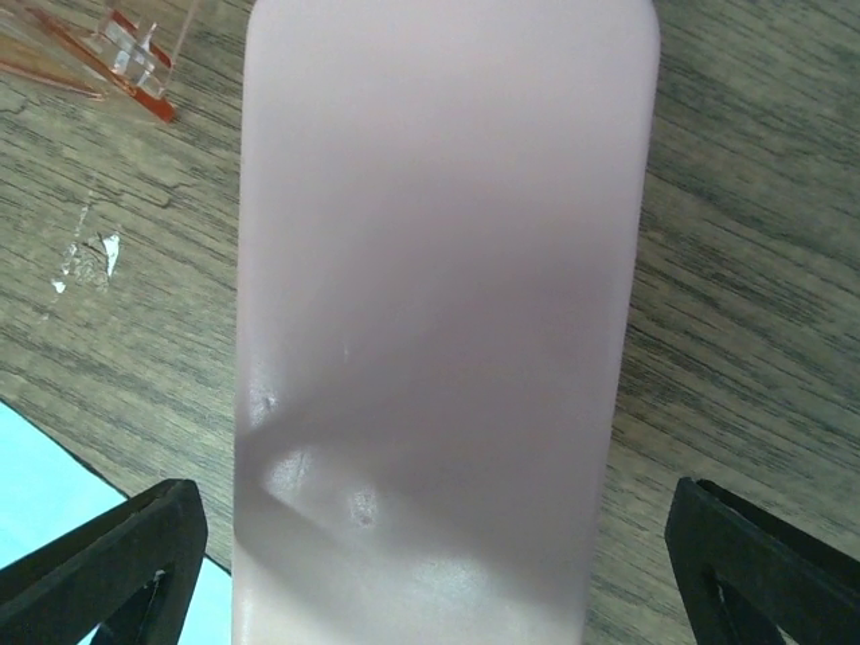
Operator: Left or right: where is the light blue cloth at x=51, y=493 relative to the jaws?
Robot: left
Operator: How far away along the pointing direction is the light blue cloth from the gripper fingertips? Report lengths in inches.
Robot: 1.4
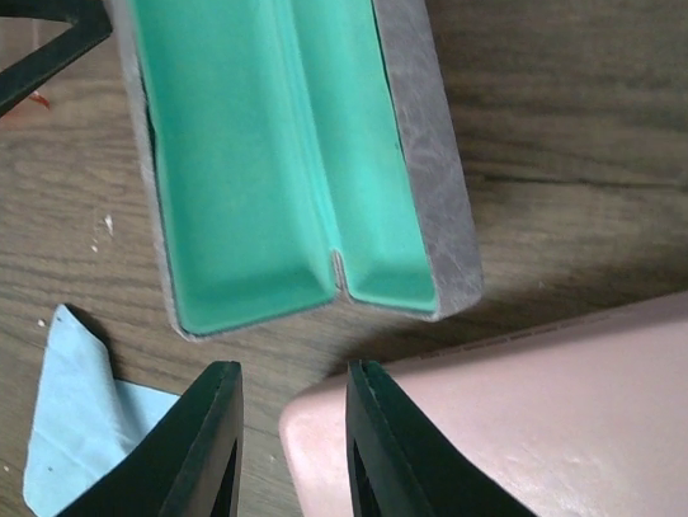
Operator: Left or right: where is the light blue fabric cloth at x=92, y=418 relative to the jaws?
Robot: left
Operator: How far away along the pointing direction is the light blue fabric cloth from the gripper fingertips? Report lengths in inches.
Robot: 5.1
